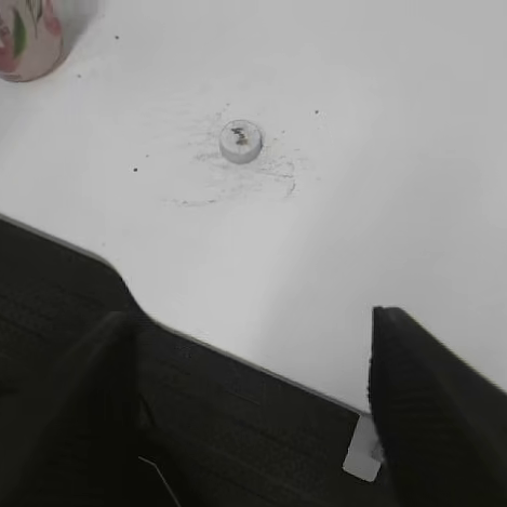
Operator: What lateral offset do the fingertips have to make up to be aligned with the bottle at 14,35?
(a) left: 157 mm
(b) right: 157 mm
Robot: (a) left: 157 mm
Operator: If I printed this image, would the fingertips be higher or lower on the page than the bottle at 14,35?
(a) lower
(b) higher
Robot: (a) lower
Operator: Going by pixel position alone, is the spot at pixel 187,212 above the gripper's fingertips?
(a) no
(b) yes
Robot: (b) yes
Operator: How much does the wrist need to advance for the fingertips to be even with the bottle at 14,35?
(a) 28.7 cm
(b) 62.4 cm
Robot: (a) 28.7 cm
